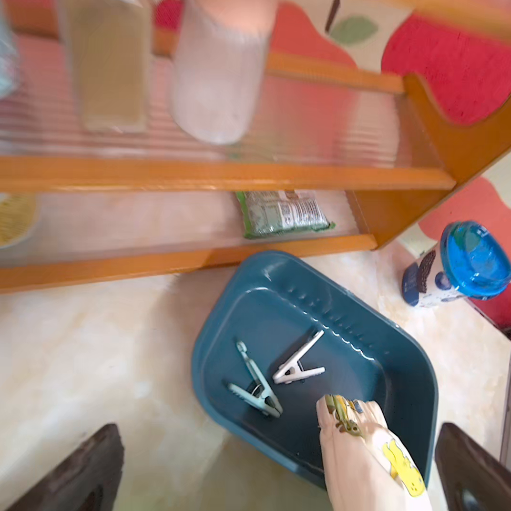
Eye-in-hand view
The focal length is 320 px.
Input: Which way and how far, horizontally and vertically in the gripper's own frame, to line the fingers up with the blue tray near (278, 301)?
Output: left by 0.1 inches, down by 4.9 inches
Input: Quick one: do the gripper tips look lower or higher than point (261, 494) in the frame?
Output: higher
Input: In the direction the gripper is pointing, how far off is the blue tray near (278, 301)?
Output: 9.9 inches
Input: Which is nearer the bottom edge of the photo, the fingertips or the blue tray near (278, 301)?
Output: the fingertips
